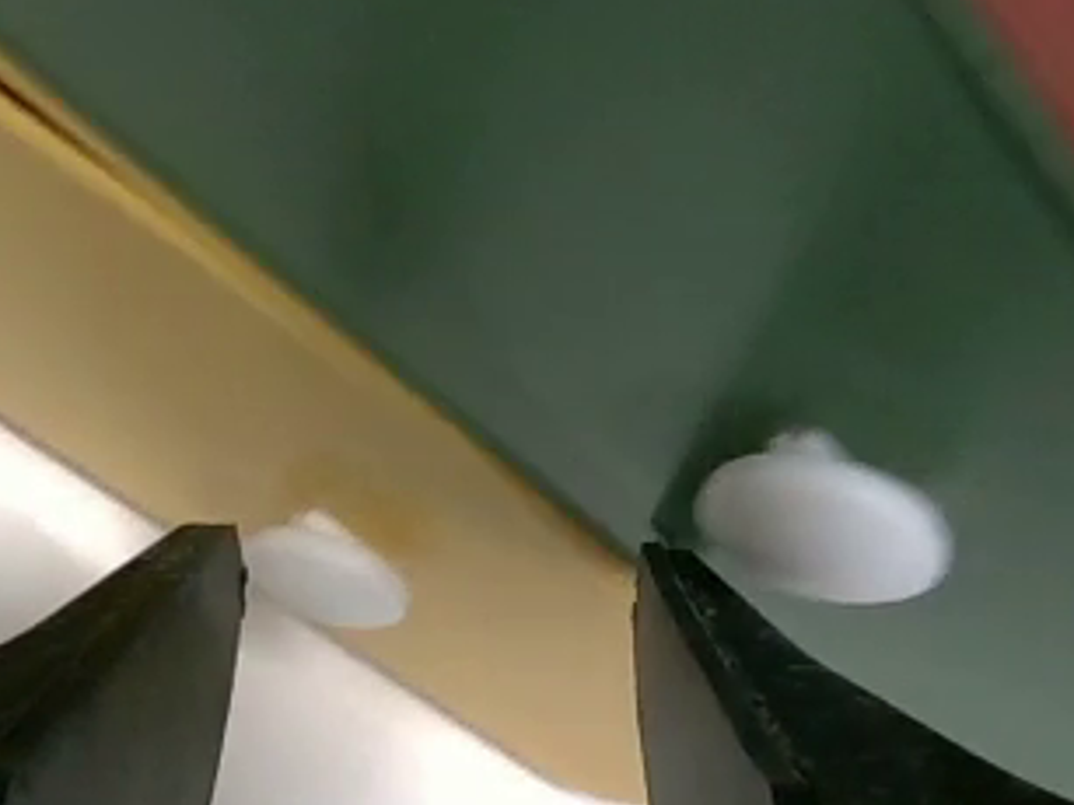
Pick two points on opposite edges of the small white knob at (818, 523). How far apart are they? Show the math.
Real size ≈ 2.4 cm
Opposite edges: (722, 466), (929, 589)
Size in the image = sqrt((929 - 722)^2 + (589 - 466)^2) = 241 px
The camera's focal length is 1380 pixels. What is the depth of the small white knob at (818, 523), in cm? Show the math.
Depth = focal length * real size / size in the image = 1380 * 2.4 / 241 = 13.7 cm
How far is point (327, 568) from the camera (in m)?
0.178
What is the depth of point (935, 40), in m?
0.088
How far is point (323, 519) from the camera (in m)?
0.174
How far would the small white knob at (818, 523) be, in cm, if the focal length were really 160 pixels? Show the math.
Depth = focal length * real size / size in the image = 160 * 2.4 / 241 = 1.6 cm
